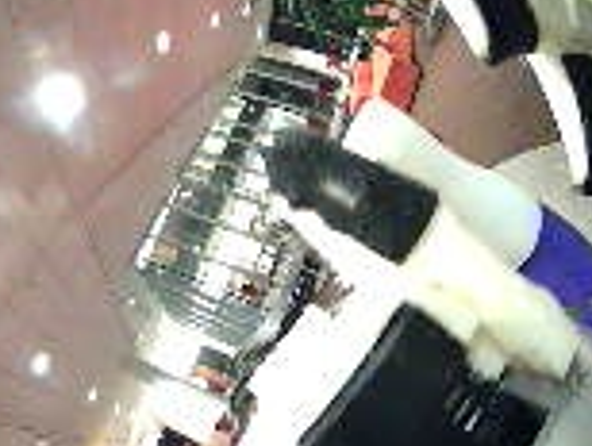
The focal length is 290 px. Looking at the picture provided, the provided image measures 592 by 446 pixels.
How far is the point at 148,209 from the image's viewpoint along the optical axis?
395.1 centimetres

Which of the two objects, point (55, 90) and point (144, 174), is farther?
point (144, 174)

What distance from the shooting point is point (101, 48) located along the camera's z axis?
7.384 feet

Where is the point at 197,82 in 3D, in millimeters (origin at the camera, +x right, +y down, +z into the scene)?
(-1364, -2266, 4343)

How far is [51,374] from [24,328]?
3.241 ft

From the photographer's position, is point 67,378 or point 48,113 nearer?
point 48,113

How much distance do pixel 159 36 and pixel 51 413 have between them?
17.048 feet

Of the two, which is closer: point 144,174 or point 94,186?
point 94,186

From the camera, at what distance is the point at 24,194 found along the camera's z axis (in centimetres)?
178.6

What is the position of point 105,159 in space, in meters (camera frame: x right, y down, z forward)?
(-1.993, -0.810, 2.784)

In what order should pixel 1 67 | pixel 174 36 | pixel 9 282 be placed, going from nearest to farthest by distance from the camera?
pixel 1 67
pixel 9 282
pixel 174 36

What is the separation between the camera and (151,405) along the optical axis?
429.2cm

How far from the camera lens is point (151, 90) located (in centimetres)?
325.7

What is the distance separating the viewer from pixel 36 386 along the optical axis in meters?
2.12

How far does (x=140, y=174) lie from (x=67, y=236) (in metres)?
1.39

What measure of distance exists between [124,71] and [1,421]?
419.6cm

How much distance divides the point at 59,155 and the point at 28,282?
4.207 feet

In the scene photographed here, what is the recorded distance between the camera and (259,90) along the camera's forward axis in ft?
22.09

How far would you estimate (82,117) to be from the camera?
2281 mm

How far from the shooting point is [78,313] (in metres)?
2.79

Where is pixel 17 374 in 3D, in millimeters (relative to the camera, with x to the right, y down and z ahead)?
(-2867, 1497, 1816)

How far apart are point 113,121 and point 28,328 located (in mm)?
2455

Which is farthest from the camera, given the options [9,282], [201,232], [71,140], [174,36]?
[201,232]
